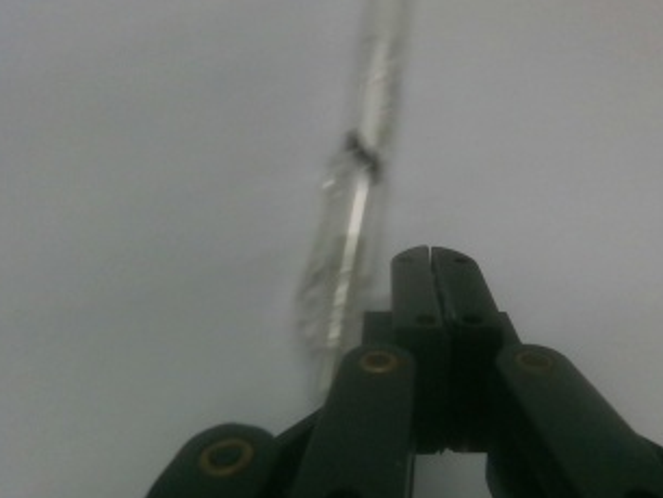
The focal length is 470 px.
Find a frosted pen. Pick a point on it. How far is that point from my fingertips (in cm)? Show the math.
Where the fingertips would meet: pixel (426, 284), depth ≈ 11.2 cm
Frosted pen: pixel (330, 295), depth ≈ 11.0 cm
Forward = object depth - fingertip depth = 11.0 - 11.2 = -0.2 cm
Right of the fingertips ≈ -2.3 cm
Down from the fingertips ≈ 0.2 cm
Total distance = √(forward² + right² + down²) = √((-0.2)² + (-2.3)² + 0.2²) = 2.3 cm
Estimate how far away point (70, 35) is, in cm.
12.7
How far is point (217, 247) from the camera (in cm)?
11.7
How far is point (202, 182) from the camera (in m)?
0.121
